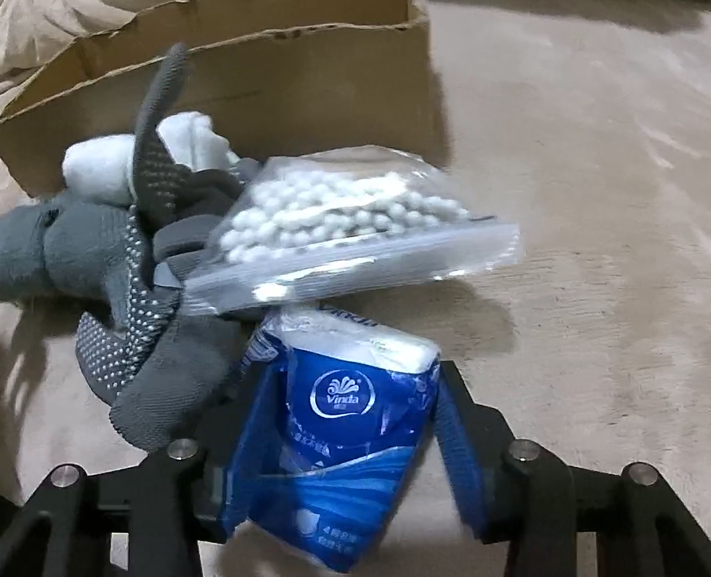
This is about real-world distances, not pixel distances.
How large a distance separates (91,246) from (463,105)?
0.196 meters

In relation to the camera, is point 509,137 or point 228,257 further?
point 509,137

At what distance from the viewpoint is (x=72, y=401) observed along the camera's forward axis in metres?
0.147

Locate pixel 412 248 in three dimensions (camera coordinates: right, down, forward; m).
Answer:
(0.014, -0.010, 0.103)

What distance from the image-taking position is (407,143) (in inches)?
6.81

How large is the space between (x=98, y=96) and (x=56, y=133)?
0.139 feet

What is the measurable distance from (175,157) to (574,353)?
0.164 metres

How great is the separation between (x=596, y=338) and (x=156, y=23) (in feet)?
1.034

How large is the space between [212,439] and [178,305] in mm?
48

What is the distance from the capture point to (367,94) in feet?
0.495

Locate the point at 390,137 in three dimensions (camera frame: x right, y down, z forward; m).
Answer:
(0.015, -0.065, 0.171)

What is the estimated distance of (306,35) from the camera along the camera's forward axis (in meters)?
0.128

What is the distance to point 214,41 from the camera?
23.6 cm

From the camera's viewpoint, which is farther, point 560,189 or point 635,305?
point 560,189

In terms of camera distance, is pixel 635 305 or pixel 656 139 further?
pixel 656 139

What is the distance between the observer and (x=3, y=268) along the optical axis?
13.1cm

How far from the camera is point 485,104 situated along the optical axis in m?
0.203

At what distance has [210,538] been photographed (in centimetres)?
6.4

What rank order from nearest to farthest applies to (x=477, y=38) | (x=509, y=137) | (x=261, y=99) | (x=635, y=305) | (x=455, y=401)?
(x=455, y=401) → (x=635, y=305) → (x=261, y=99) → (x=509, y=137) → (x=477, y=38)

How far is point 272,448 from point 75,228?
12.0 cm

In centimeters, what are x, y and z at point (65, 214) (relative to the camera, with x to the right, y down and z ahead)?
(-12.4, -3.0, 14.4)

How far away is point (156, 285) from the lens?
0.113 m

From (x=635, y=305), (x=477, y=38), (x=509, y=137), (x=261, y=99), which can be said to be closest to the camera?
(x=635, y=305)
